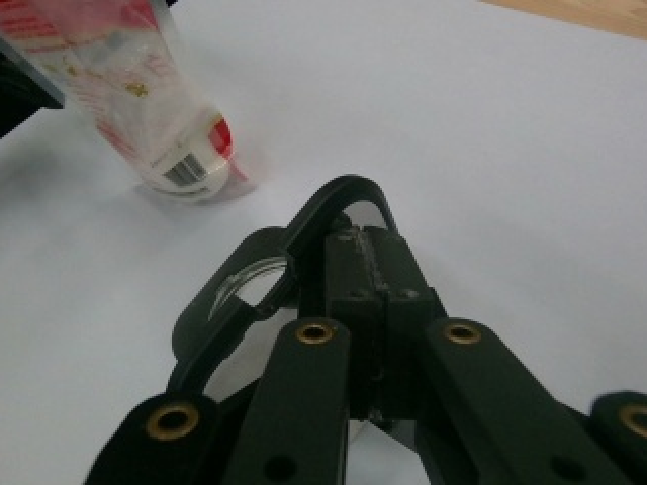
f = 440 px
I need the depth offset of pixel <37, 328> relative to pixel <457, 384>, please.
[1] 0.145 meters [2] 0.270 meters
[2] 0.270 meters

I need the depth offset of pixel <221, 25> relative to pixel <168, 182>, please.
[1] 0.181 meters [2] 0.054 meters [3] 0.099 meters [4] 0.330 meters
[1] 0.181 meters

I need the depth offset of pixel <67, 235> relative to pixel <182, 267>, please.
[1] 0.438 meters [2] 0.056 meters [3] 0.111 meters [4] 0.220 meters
[2] 0.056 meters

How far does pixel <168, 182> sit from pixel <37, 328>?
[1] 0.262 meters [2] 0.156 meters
[2] 0.156 meters

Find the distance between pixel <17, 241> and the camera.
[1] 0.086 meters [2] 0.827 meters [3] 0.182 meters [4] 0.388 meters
[4] 0.388 meters

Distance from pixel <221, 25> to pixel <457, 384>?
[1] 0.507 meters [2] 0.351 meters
[1] 0.507 meters

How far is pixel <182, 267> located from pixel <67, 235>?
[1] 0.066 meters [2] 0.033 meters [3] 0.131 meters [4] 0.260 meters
[3] 0.131 meters

